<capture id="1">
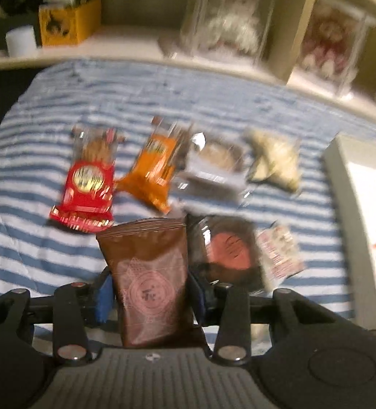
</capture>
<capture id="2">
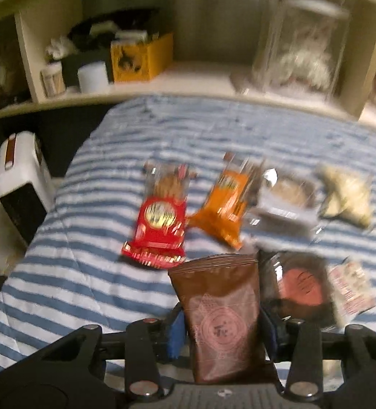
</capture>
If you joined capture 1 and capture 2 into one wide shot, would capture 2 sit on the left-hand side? yes
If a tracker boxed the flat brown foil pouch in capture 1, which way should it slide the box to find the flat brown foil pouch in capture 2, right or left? right
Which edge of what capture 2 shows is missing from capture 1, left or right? left
